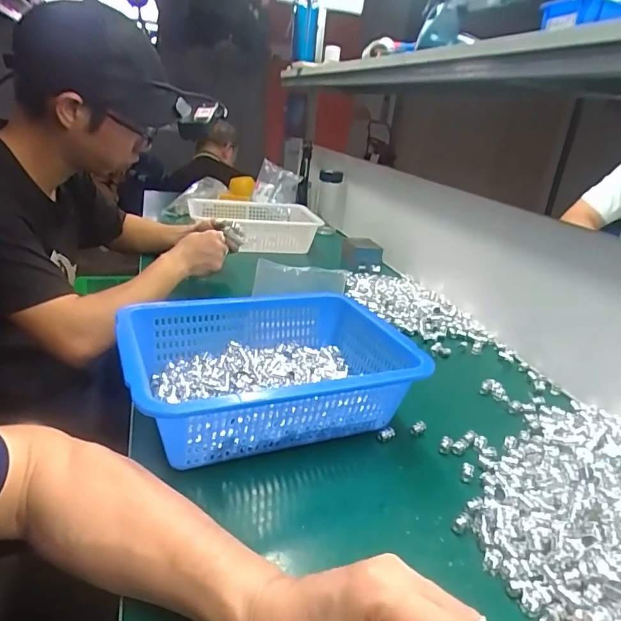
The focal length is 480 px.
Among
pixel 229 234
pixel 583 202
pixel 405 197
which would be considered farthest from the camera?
pixel 583 202

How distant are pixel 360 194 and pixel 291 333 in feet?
2.56

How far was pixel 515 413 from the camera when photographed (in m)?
0.60

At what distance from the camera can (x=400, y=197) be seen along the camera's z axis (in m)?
1.13

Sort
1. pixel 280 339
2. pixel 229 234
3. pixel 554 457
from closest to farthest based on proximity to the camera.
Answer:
pixel 554 457 < pixel 280 339 < pixel 229 234

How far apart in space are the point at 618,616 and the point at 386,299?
25.16 inches

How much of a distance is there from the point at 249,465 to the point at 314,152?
4.218ft

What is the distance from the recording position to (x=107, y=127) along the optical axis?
67.7 cm

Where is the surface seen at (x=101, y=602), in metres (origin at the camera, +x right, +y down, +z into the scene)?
(-0.386, 0.541, 0.886)

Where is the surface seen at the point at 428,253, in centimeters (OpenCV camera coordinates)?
(27.5, -13.2, 111.8)

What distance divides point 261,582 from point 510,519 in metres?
0.25

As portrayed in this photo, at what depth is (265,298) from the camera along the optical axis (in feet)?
2.10

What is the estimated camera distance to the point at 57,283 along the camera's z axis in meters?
0.65

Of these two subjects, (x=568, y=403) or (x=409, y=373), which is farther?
(x=568, y=403)

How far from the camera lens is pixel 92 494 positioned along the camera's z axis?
32.8cm

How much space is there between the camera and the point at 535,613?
0.35 m

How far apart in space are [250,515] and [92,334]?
35.4 cm

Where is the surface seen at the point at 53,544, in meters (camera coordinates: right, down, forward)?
(-0.175, 0.159, 0.326)

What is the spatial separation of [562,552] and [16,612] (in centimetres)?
95.4

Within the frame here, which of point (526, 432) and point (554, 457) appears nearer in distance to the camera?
point (554, 457)

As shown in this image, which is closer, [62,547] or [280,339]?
[62,547]

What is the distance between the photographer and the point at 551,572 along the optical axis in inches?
14.58

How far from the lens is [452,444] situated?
0.52 m
